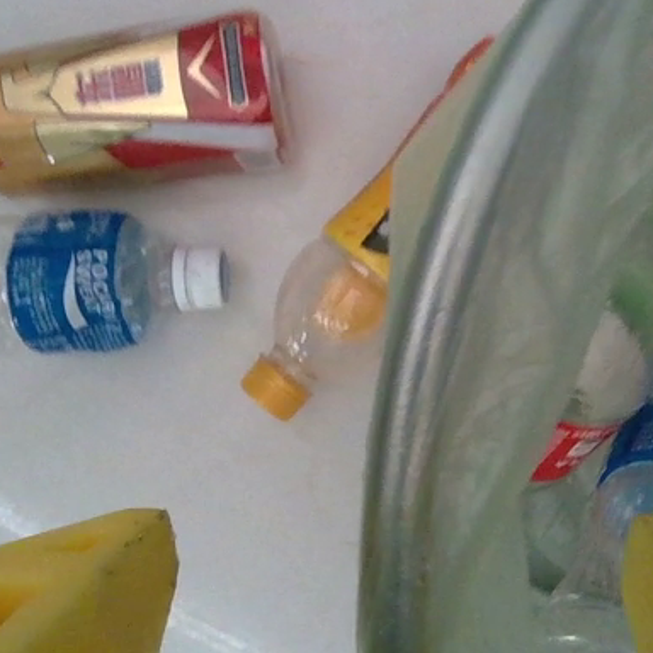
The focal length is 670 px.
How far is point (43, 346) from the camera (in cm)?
30.0
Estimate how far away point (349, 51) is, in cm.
35.6
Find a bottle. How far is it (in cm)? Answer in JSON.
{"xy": [46, 281], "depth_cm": 28.5}
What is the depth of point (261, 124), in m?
0.291
